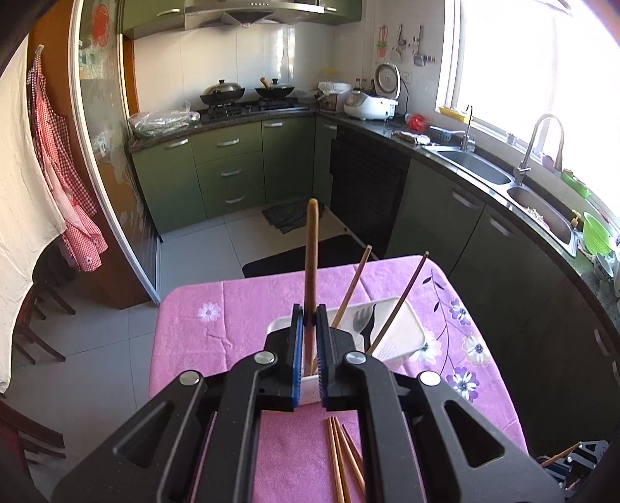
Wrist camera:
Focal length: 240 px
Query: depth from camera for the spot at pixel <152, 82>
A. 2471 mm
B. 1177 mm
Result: B
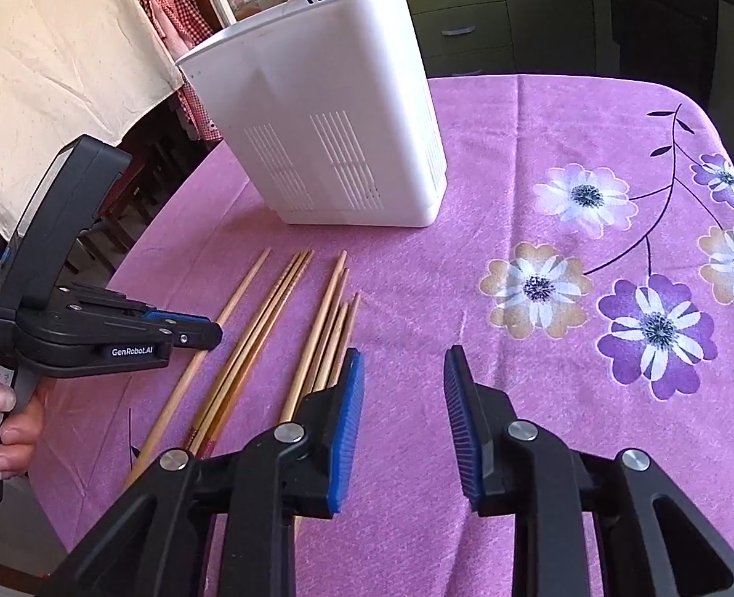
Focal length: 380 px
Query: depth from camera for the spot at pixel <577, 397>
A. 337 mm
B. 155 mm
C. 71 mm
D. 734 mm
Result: B
